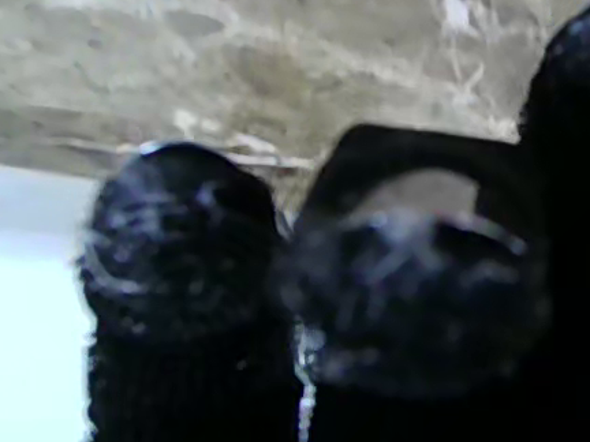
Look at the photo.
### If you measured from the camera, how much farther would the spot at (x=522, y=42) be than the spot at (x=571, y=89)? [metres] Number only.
0.140

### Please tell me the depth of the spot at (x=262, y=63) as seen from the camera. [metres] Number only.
0.260

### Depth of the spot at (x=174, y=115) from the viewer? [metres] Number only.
0.304

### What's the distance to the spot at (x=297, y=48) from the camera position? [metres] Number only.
0.249

